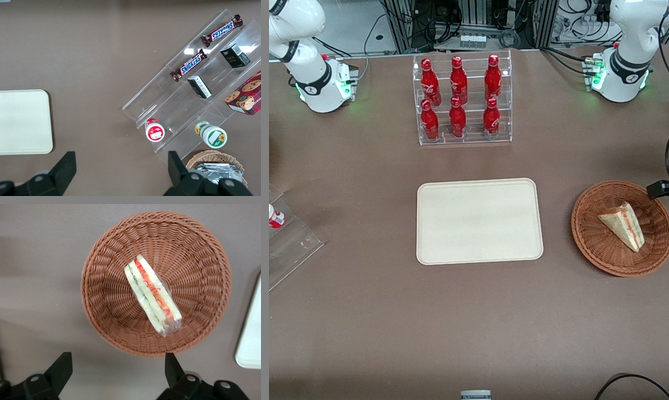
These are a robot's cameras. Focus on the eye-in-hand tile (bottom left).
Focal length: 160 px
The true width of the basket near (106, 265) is 28.7 cm.
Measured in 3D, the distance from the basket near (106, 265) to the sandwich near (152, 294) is 12.8 cm.
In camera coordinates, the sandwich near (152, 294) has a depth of 27.0 cm.
